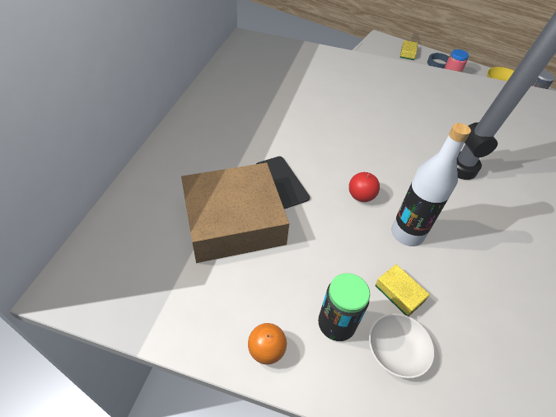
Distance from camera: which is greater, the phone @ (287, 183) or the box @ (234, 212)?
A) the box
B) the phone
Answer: B
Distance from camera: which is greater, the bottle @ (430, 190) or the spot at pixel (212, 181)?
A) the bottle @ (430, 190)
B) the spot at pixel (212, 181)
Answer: B
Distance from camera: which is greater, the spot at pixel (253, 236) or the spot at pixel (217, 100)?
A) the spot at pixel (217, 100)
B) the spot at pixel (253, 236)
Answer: A
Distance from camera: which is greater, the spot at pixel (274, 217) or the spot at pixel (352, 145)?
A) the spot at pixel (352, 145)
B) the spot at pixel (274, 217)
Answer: A
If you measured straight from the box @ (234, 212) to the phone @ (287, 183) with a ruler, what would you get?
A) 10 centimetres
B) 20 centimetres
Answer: B
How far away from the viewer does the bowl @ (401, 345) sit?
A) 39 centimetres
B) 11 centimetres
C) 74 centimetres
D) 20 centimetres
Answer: C
